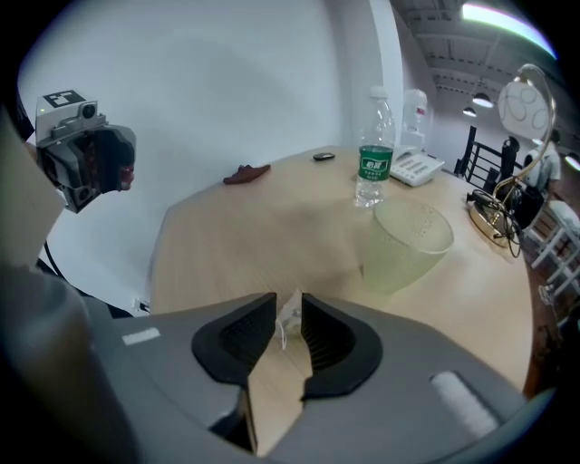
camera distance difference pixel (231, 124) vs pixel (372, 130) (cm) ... 29.9
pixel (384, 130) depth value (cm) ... 17.2
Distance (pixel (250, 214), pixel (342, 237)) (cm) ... 21.4
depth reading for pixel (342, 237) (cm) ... 22.2
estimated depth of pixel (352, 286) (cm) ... 15.7
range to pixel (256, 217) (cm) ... 30.4
